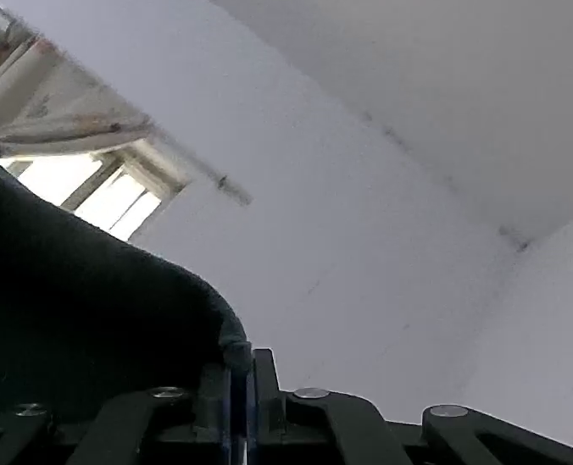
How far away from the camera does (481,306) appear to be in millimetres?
2228

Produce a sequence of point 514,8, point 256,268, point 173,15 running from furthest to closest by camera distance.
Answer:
point 173,15, point 256,268, point 514,8

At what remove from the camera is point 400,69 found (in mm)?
2102

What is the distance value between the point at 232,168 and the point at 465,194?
3.010 feet

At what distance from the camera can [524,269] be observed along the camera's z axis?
226.9cm

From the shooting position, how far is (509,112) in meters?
1.99

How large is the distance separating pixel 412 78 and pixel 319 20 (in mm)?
379

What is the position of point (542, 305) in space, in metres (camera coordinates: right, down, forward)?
(0.849, 0.242, 1.968)

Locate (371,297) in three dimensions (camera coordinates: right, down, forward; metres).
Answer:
(0.280, 0.214, 2.064)

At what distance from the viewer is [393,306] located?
6.830 feet

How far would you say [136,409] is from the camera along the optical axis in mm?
91

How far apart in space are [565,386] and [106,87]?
5.415ft

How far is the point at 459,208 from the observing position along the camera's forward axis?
236.0cm

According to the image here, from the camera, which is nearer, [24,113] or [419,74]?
[24,113]

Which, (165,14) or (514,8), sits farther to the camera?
(165,14)

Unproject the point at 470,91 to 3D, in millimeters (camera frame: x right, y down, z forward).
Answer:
(617, -461, 2012)

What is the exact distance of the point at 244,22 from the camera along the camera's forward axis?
2.29 m

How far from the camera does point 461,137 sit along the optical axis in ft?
7.13

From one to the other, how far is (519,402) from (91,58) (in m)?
1.74

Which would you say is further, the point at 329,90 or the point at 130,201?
the point at 329,90

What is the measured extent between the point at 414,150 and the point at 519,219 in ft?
1.59

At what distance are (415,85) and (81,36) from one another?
3.817ft

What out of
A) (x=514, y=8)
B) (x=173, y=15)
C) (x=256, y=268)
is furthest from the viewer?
(x=173, y=15)
